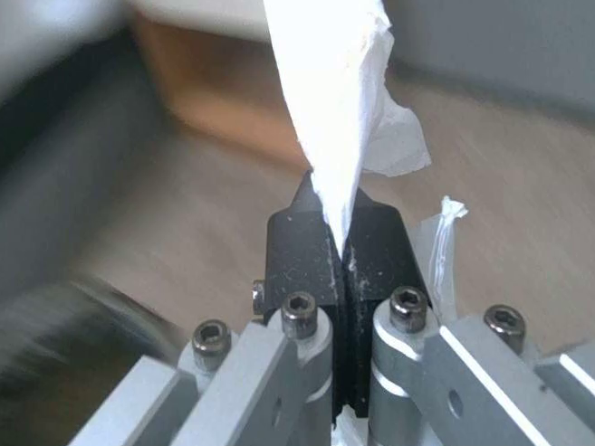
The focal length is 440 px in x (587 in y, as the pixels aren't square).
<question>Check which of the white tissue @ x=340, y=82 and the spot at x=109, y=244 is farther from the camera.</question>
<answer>The spot at x=109, y=244 is the farther one.</answer>
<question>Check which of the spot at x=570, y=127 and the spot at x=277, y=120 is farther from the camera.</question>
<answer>The spot at x=277, y=120 is the farther one.</answer>
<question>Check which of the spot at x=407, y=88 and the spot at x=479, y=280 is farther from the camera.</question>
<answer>The spot at x=407, y=88 is the farther one.</answer>
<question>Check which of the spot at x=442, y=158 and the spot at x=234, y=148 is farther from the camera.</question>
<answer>The spot at x=234, y=148 is the farther one.</answer>
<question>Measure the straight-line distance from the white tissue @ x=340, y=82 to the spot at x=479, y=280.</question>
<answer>Roughly 33.8 cm in a straight line.</answer>
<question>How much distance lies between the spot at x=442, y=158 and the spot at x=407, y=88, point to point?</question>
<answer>approx 12.7 cm</answer>
